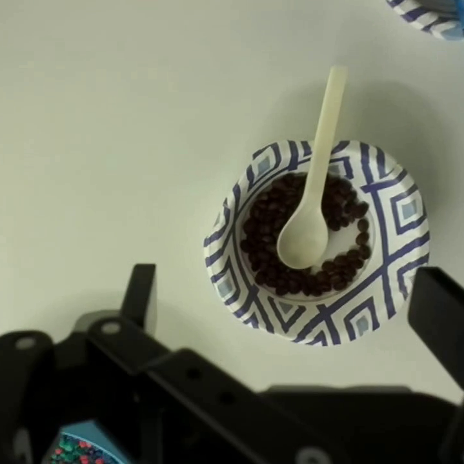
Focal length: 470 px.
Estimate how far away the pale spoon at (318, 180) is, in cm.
32.7
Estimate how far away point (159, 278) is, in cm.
36.9
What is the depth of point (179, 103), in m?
0.34
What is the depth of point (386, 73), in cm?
32.3
